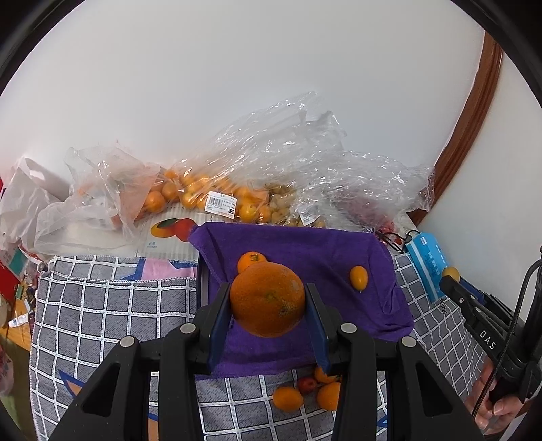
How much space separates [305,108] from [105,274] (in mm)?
373

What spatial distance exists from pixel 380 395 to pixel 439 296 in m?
0.250

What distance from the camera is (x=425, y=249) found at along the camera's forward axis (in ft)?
1.183

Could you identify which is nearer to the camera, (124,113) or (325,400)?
(325,400)

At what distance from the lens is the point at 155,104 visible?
10.80 inches

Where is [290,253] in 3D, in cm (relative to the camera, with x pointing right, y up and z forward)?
(3.7, -2.9, 34.0)

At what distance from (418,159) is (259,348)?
62.4 cm

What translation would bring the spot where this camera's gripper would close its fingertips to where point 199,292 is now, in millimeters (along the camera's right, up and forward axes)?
(-84, -36, 112)

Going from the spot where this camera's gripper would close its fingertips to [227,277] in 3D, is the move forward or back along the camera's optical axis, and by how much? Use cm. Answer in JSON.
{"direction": "forward", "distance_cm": 15.3}

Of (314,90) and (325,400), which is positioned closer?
(325,400)

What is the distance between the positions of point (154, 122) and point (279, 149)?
239 millimetres

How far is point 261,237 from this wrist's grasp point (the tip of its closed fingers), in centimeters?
19.9

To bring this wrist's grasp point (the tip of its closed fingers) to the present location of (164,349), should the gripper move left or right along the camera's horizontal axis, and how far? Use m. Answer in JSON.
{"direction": "left", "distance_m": 0.037}

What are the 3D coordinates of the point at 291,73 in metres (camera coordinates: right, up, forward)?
(0.042, 0.282, 0.282)

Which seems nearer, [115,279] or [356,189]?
[115,279]

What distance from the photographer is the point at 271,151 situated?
339 millimetres

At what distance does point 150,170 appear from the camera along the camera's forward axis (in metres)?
0.292

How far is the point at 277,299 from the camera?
95 mm

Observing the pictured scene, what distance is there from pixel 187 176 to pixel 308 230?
9.18 inches

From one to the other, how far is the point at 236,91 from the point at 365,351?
0.383 meters

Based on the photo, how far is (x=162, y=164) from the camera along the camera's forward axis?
368 mm

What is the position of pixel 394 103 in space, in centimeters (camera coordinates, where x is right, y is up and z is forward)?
(28.6, 29.7, 33.4)

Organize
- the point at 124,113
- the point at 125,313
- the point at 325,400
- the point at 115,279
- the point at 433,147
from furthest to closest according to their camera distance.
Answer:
1. the point at 433,147
2. the point at 124,113
3. the point at 115,279
4. the point at 125,313
5. the point at 325,400

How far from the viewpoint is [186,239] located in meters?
0.316

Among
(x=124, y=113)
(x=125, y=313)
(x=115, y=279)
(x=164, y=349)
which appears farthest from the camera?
(x=124, y=113)

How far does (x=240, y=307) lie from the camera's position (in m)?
0.097

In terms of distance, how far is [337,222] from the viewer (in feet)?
1.275
